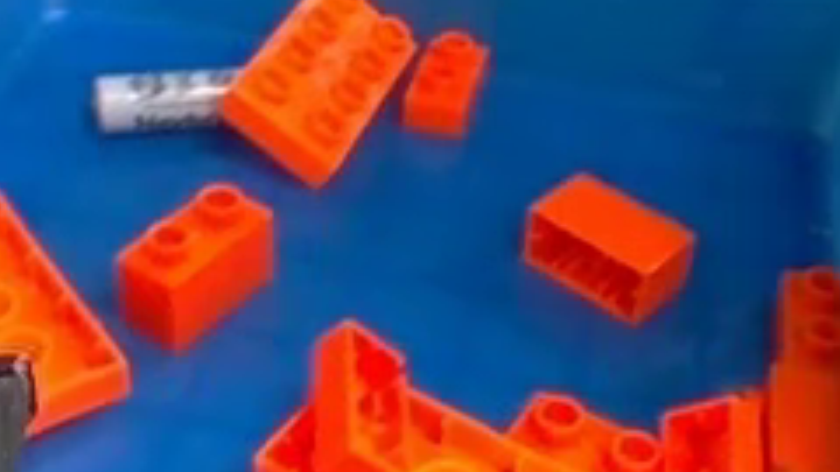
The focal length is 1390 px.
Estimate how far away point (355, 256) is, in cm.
29.8
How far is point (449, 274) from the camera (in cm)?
29.5
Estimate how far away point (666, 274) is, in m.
0.284
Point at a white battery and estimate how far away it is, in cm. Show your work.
Pixel: (134, 103)
Endpoints: (92, 101), (222, 101)
Apparent size = 222 - 92 = 130 px
Real size ≈ 2.9 cm
Depth = focal length · real size / apparent size = 1390 · 2.9 / 130 = 31.0 cm
